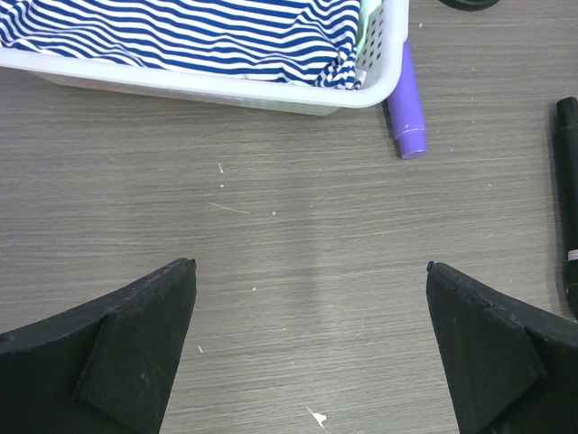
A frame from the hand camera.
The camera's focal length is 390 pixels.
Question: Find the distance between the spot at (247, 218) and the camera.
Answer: 373 mm

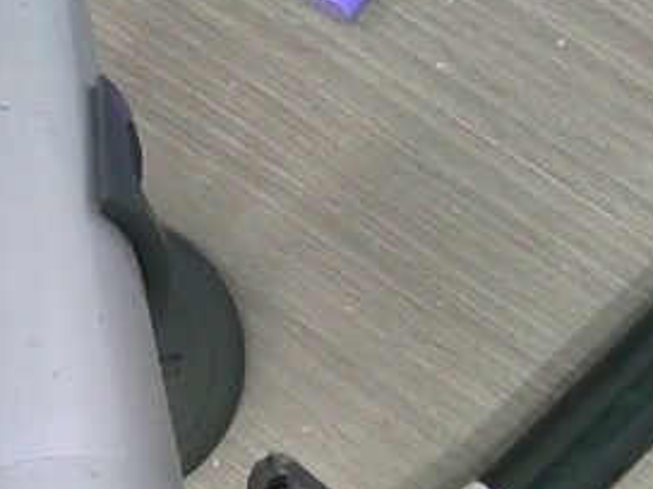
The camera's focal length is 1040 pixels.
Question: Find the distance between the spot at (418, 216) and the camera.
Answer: 407 mm

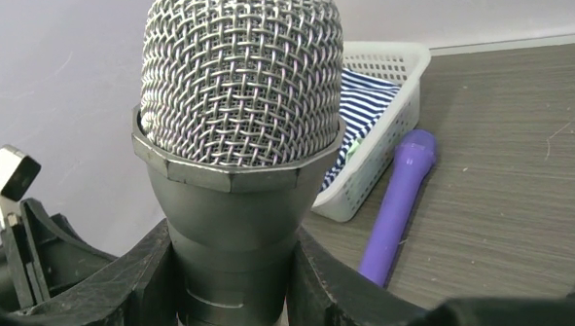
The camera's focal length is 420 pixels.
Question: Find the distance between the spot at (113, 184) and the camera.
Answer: 762 mm

